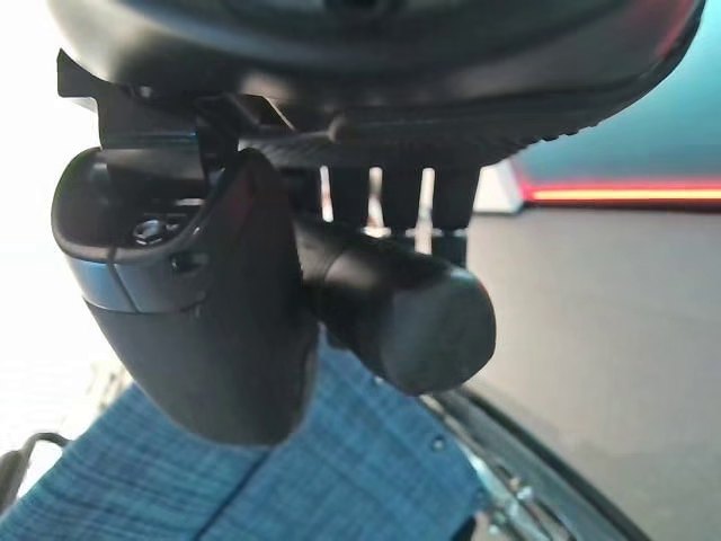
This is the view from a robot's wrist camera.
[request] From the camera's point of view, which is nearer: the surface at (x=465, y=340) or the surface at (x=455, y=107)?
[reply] The surface at (x=455, y=107) is closer to the camera.
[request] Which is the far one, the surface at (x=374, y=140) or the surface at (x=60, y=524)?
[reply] the surface at (x=60, y=524)
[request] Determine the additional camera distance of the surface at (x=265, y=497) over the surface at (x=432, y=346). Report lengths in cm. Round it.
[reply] That's about 9 cm.
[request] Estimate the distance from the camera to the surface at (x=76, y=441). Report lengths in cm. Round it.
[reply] The camera is 13 cm from the surface at (x=76, y=441).
